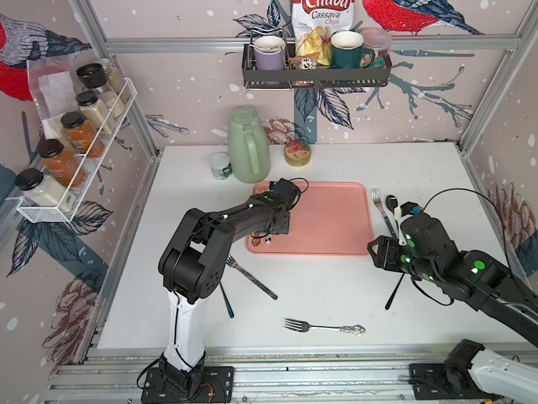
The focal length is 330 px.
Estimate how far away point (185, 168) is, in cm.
118.2
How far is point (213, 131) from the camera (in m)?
1.22
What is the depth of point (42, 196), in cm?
62.1
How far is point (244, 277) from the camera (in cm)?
91.1
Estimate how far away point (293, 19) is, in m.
0.83
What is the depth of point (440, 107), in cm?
118.8
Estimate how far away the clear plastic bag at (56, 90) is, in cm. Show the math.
Real size ≈ 14.7 cm
Edge pixels: (51, 56), (60, 124)
Apparent size = √((60 - 51)² + (124 - 56)²) = 69 px
Depth = focal length × real size / apparent size = 330 × 14.7 / 69 = 70.3 cm
